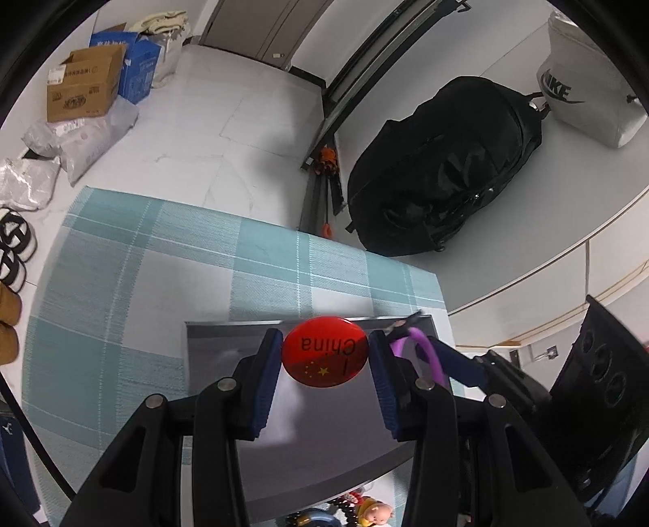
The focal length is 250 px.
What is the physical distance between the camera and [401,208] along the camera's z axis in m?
0.433

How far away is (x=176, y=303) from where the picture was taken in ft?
0.496

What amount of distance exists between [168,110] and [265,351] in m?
1.194

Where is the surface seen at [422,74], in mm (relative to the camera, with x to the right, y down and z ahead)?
(364, -742, 639)

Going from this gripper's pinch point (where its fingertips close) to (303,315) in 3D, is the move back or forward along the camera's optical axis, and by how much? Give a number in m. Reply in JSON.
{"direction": "forward", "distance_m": 0.075}

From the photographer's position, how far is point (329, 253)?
0.253 metres

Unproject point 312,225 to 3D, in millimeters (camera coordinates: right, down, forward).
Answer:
(-40, -177, 849)

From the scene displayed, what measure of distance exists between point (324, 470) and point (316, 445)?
22mm

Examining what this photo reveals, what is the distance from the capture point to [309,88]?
160.1 centimetres

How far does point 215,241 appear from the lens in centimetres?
19.0

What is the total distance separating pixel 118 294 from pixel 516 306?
2.309 feet

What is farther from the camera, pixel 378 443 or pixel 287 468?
pixel 378 443

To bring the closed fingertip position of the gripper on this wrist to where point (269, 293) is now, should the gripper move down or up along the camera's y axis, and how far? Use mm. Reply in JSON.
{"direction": "up", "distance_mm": 21}

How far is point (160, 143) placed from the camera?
2.207 ft

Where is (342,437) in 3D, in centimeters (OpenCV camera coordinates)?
(1.5, 12.4, 16.4)

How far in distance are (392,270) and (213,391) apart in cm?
25.8

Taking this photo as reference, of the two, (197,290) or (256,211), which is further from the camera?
(256,211)

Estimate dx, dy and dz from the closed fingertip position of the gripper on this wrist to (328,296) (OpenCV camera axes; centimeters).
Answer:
(0.5, -1.7, 9.7)

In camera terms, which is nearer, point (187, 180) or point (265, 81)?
point (187, 180)

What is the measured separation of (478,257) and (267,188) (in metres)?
0.720

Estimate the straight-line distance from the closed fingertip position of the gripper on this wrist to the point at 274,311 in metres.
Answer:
0.074

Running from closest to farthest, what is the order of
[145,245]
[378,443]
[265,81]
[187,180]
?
[145,245] → [378,443] → [187,180] → [265,81]

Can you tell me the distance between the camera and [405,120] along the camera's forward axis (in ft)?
1.439

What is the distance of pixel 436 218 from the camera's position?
0.410m

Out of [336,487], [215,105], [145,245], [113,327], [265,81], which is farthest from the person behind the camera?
[265,81]

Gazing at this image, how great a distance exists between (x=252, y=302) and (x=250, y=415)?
0.126 metres

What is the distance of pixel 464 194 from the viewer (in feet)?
1.165
